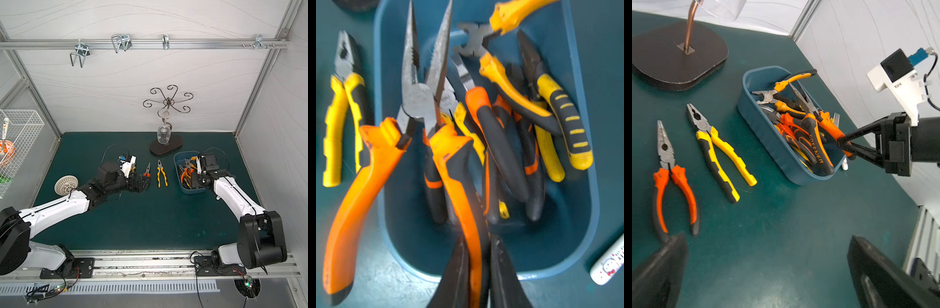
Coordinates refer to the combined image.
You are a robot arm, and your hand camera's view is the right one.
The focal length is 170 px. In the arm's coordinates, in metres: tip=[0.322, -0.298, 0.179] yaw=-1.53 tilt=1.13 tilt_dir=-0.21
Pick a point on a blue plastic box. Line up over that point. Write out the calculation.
Blue plastic box: pixel (764, 131)
Going straight down, the gripper lands at: (705, 263)
Error right in the picture ≈ 0.060 m
Error up in the picture ≈ 0.193 m
Picture right, in the arm's axes = (cos(yaw), sin(yaw)) = (cos(-1.53), sin(-1.53)) = (0.041, -0.999)
Picture up, in the arm's axes = (-sin(yaw), cos(yaw)) = (0.999, 0.041)
Move = error right · picture right + error up · picture up = 0.060 · (0.041, -0.999) + 0.193 · (0.999, 0.041) = (0.195, -0.052) m
Goal = tip + move = (0.322, -0.298) + (0.195, -0.052) = (0.517, -0.350) m
Distance to move = √(0.195² + (-0.052)²) = 0.202 m
Lined up before moving (within 0.02 m)? 0.202 ≥ 0.02, so no
